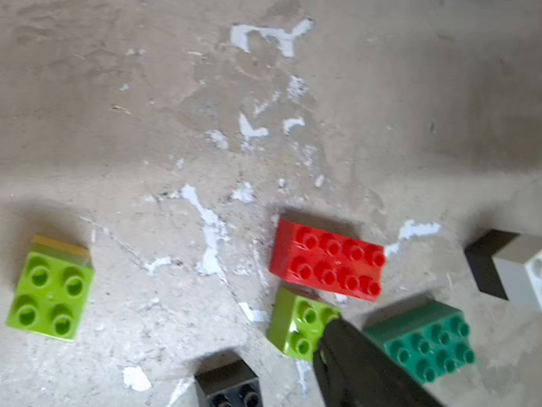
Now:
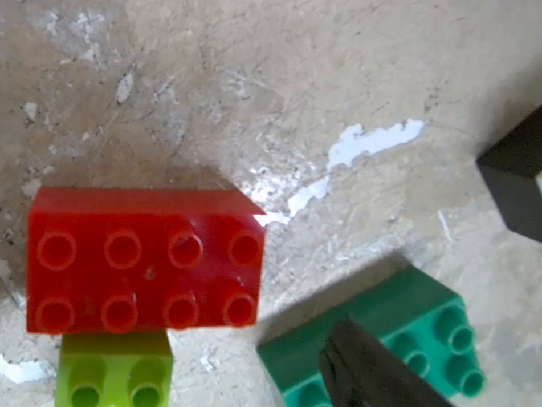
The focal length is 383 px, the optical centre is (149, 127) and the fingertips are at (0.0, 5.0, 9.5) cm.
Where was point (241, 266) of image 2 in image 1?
[377, 268]
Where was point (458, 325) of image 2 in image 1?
[461, 323]
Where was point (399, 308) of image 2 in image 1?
[433, 315]
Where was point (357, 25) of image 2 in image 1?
[413, 173]
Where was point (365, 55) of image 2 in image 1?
[416, 187]
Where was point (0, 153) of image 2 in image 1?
[266, 199]
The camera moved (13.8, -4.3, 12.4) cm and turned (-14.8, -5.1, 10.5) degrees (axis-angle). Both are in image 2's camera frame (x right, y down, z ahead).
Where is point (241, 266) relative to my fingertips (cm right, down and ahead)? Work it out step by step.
In image 1: (377, 268)
Lens distortion: small
Without the rotation = (377, 268) rotated by (14.8, 5.1, -10.5) degrees = (427, 122)
Disparity in x = 427 - 241 = 186 px
Pixels from centre = 427 - 149 = 278 px
Depth = (focal length * move right - pixels from centre * move ahead) / disparity = (383 * 13.8 - 278 * 12.4) / 186 = (5285.4 - 3447.2) / 186 = 1838.2 / 186 = 9.9 cm
Right of the camera: about 2.4 cm
Down from the camera: about 3.4 cm
From the fingertips = (right, down, depth) - fingertips = (2.4, 3.4, 9.9) - (0.0, 5.0, 9.5) = (2.4, -1.6, 0.4) cm
Between the fingers? maybe
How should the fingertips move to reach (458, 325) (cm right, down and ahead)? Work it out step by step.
In image 1: (461, 323)
Lens distortion: small, but non-square pixels can throw off triangulation
Depth by eye: about 11.6 cm
Right of the camera: about 9.4 cm
Down from the camera: about 5.6 cm
From the fingertips = (right, down, depth) - fingertips = (9.4, 5.6, 11.6) - (0.0, 5.0, 9.5) = (9.4, 0.6, 2.1) cm
Between the fingers? no
